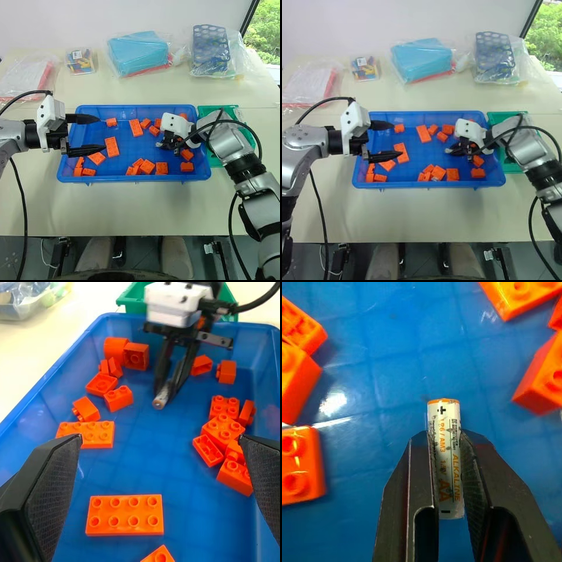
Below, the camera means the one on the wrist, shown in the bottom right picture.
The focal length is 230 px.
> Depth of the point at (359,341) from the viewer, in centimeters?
Depth: 12.4 cm.
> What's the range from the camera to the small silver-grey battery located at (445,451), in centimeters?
9.4 cm or so.
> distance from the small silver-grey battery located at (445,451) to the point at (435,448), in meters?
Somewhere around 0.004 m.
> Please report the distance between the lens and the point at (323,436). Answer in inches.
Roughly 4.4 in from the viewpoint.
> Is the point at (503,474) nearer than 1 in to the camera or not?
No
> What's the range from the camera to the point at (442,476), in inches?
Around 3.7 in.
